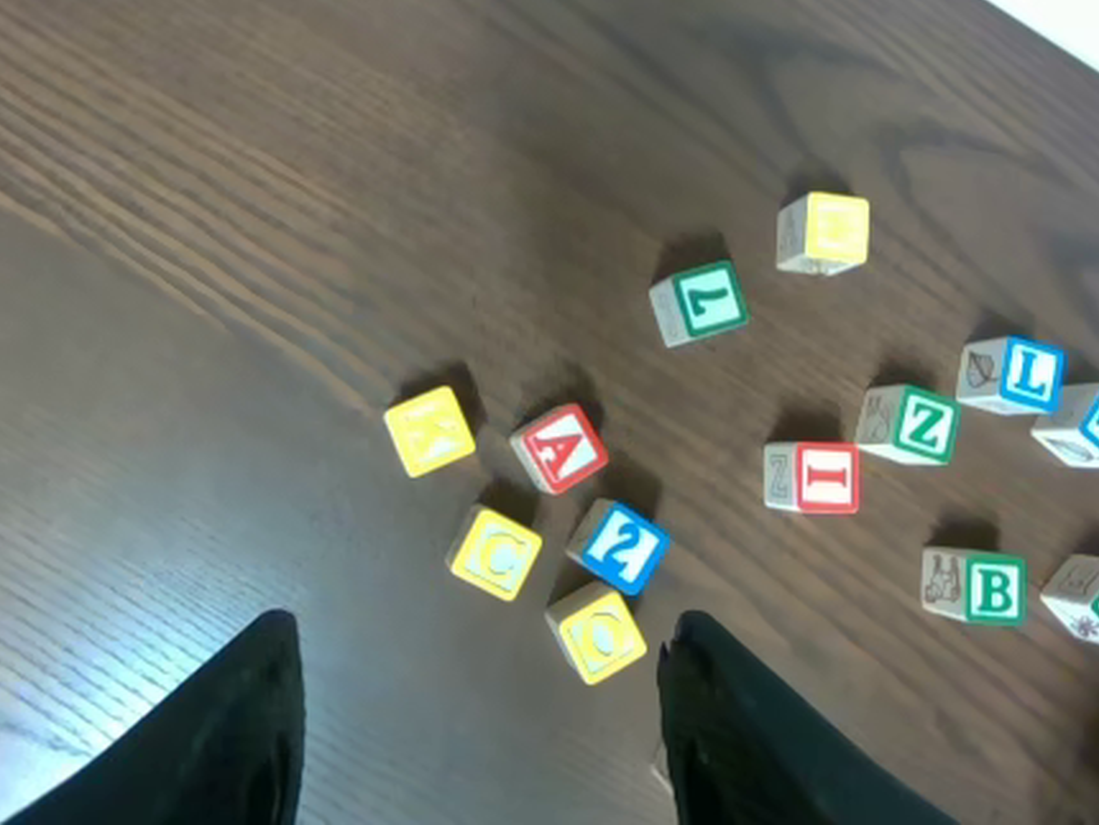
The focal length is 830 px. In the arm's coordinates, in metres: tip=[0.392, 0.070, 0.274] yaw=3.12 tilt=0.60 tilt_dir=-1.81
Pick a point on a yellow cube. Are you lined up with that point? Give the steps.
Yellow cube: at (428, 425)
Where the gripper would land if it went straight down: (379, 517)
Error right in the picture ≈ 0.018 m
Error up in the picture ≈ 0.040 m
Picture right, in the arm's axes = (cos(yaw), sin(yaw)) = (cos(3.12), sin(3.12)) = (-1.000, 0.022)
Picture up, in the arm's axes = (-sin(yaw), cos(yaw)) = (-0.022, -1.000)
Move = error right · picture right + error up · picture up = 0.018 · (-1.000, 0.022) + 0.040 · (-0.022, -1.000) = (-0.019, -0.040) m
New position = tip + move = (0.392, 0.070) + (-0.019, -0.040) = (0.373, 0.030) m
Length of the move = √((-0.019)² + (-0.040)²) = 0.044 m
Lined up (within 0.02 m)? 0.044 ≥ 0.02, so no
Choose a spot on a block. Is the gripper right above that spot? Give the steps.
Block: at (1092, 432)
Where the gripper would land if it went straight down: (379, 517)
Error right in the picture ≈ 0.329 m
Error up in the picture ≈ 0.041 m
Picture right, in the arm's axes = (cos(yaw), sin(yaw)) = (cos(3.12), sin(3.12)) = (-1.000, 0.022)
Picture up, in the arm's axes = (-sin(yaw), cos(yaw)) = (-0.022, -1.000)
Move = error right · picture right + error up · picture up = 0.329 · (-1.000, 0.022) + 0.041 · (-0.022, -1.000) = (-0.330, -0.034) m
New position = tip + move = (0.392, 0.070) + (-0.330, -0.034) = (0.062, 0.036) m
Length of the move = √((-0.330)² + (-0.034)²) = 0.332 m
Lined up (within 0.02 m)? 0.332 ≥ 0.02, so no
